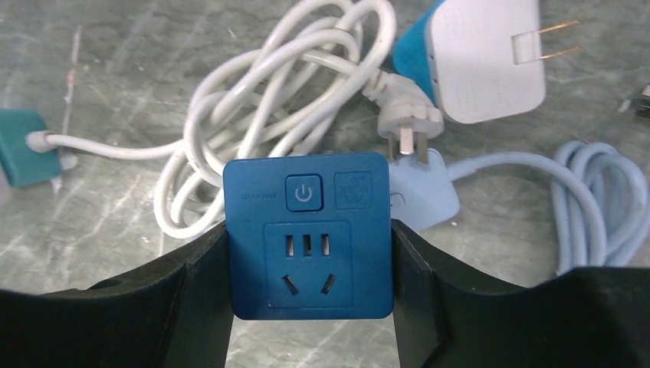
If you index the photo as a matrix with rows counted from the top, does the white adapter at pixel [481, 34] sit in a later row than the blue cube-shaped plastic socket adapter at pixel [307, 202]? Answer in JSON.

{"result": "no"}

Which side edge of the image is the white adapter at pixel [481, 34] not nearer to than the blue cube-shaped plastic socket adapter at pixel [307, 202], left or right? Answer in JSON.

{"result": "left"}

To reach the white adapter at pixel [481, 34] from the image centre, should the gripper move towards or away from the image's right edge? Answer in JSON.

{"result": "towards"}

